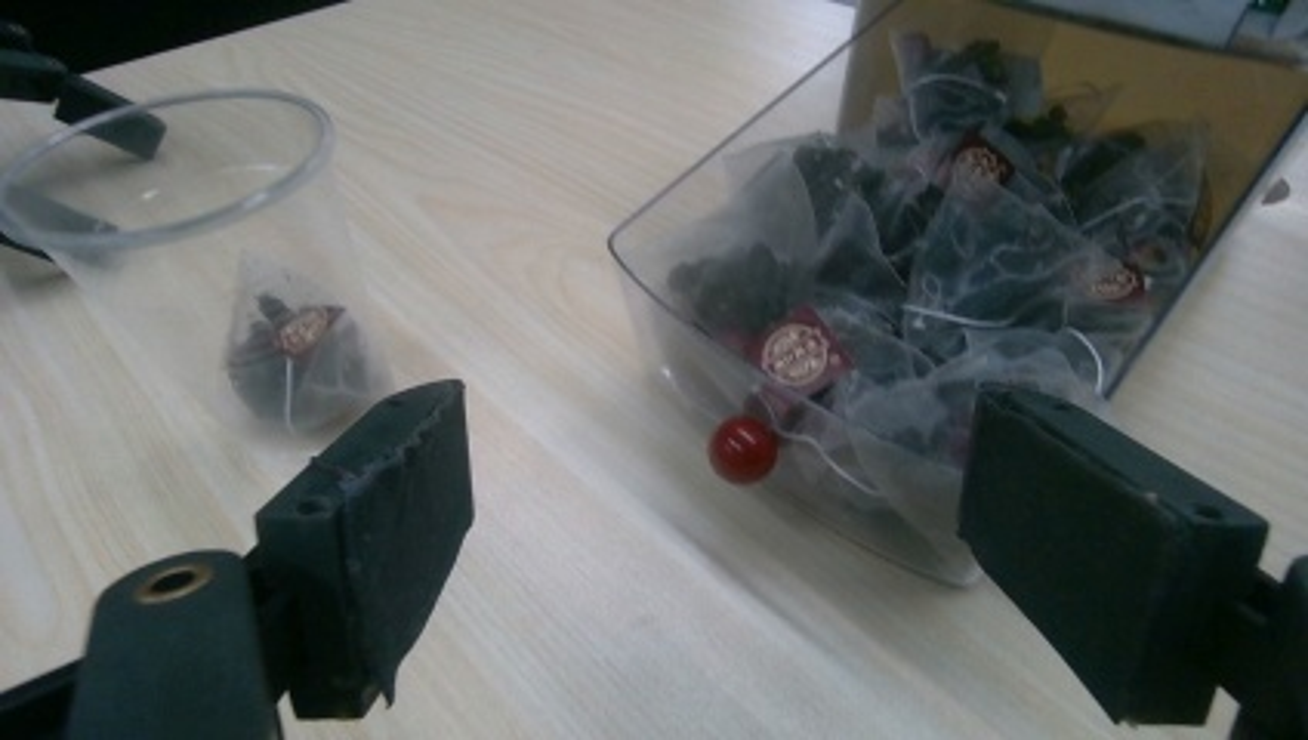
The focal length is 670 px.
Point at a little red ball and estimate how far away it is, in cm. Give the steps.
Location: (741, 445)
Opposite edges: (707, 450), (775, 450)
Span in the image = 775 − 707 = 68 px
Actual span ≈ 1.7 cm
Distance = focal length × actual span ÷ span in the image = 670 × 1.7 ÷ 68 = 16.8 cm
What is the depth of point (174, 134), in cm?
17.5
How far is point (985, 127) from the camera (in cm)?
20.9
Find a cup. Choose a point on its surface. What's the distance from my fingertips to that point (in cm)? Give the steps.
Where the fingertips would meet: pixel (706, 408), depth ≈ 11.2 cm
Cup: pixel (174, 198), depth ≈ 18.0 cm
Ahead = object depth − fingertip depth = 18.0 − 11.2 = 6.8 cm
Right of the fingertips ≈ -13.8 cm
Down from the fingertips ≈ -5.3 cm
Total distance = √(ahead² + right² + down²) = √(6.8² + (-13.8)² + (-5.3)²) = 16.3 cm
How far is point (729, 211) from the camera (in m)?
0.195
